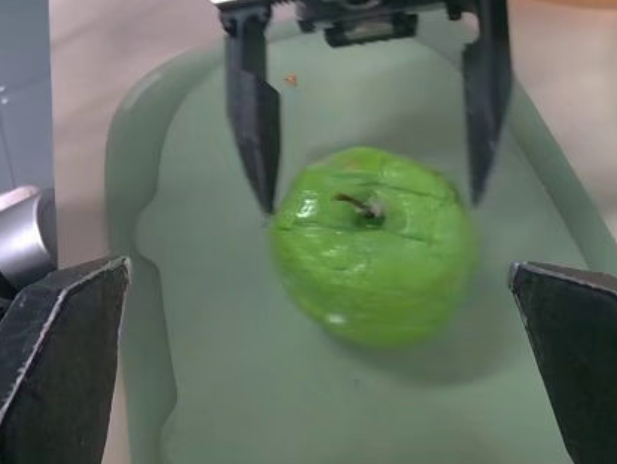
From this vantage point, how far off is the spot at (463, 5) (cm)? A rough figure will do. In camera coordinates, the spot at (463, 5) has a depth of 20 centimetres.
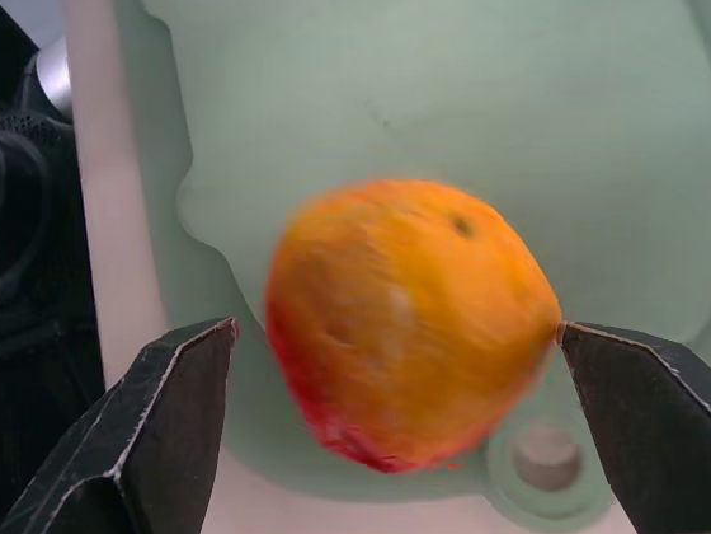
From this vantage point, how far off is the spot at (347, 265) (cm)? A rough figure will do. In camera coordinates, the spot at (347, 265) has a depth of 9 centimetres.
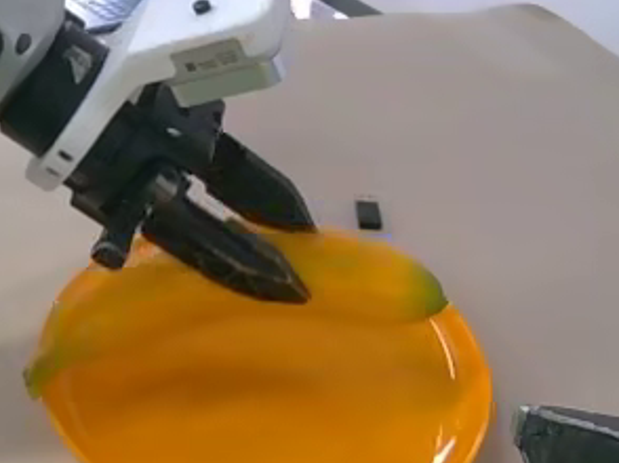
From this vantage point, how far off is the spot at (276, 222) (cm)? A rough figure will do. In camera coordinates, the spot at (276, 222) has a depth of 39 centimetres.
